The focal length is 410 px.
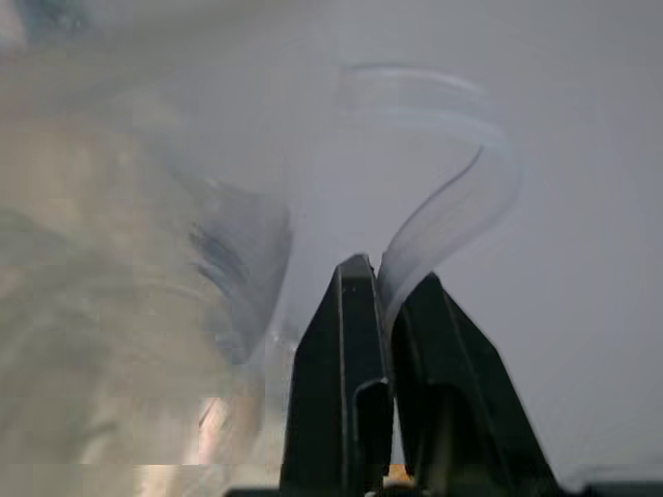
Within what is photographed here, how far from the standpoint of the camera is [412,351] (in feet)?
0.22

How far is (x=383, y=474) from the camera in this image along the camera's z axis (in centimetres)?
6.9

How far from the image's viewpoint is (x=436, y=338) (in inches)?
2.62

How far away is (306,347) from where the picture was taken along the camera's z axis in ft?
0.22

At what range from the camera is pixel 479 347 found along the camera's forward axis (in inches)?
2.61

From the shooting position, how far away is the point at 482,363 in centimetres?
6.4

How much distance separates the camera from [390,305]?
7.3cm

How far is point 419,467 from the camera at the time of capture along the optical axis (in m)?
0.07

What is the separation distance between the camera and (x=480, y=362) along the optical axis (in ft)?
0.21
